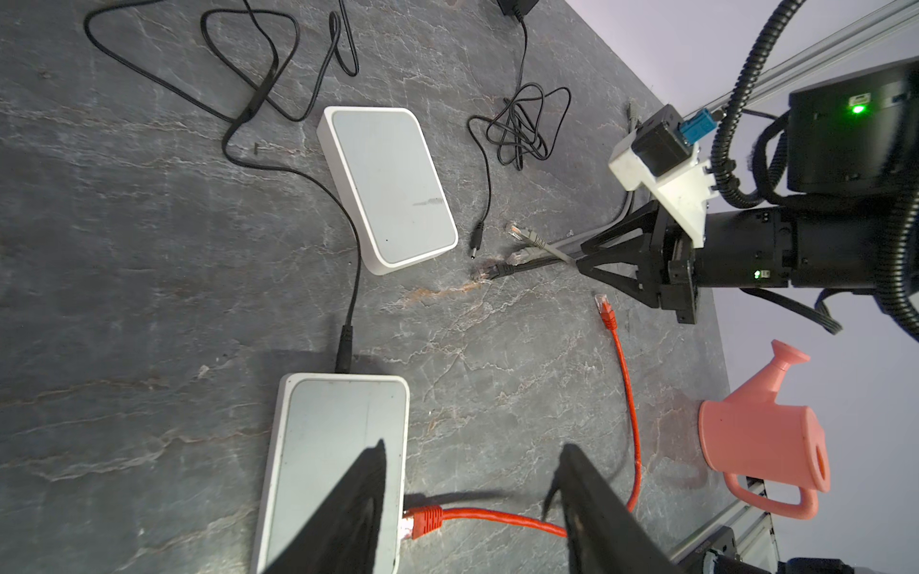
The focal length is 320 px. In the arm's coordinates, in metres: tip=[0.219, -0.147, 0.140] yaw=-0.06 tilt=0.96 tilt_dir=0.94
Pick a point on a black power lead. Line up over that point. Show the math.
Black power lead: pixel (263, 86)
Where the gripper would land: (342, 432)
Offset right in the image ≈ -0.064 m
Offset up in the image ≈ 0.191 m
Image right, in the arm's axes = (cos(yaw), sin(yaw)) = (cos(-0.06), sin(-0.06)) = (0.998, -0.060)
Image up, in the arm's axes = (-sin(yaw), cos(yaw)) = (0.060, 0.998)
Move = offset right × image right + offset up × image up = -0.064 × (0.998, -0.060) + 0.191 × (0.060, 0.998) = (-0.052, 0.194) m
Goal = tip + move = (0.219, -0.147) + (-0.052, 0.194) = (0.167, 0.047) m
Distance to move = √((-0.052)² + 0.194²) = 0.201 m
Already lined up (within 0.02 m)? 0.201 ≥ 0.02, so no
